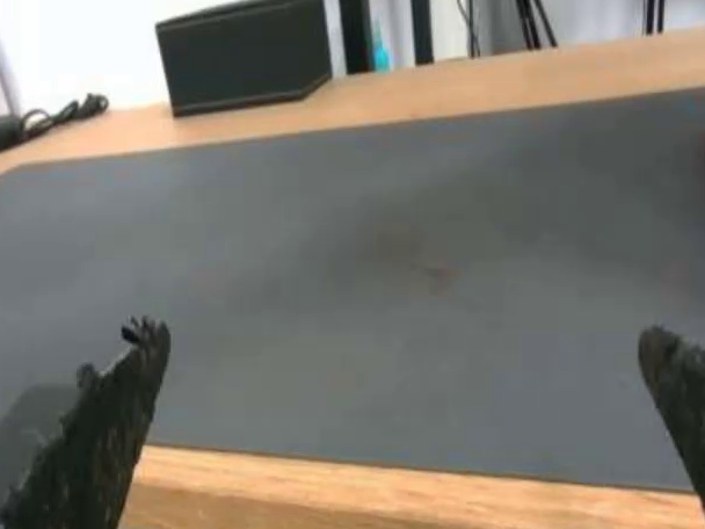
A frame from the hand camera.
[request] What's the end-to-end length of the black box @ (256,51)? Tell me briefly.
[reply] Looks like 8.8 inches.
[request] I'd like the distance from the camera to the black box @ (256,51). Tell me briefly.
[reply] It's roughly 28.9 inches from the lens.
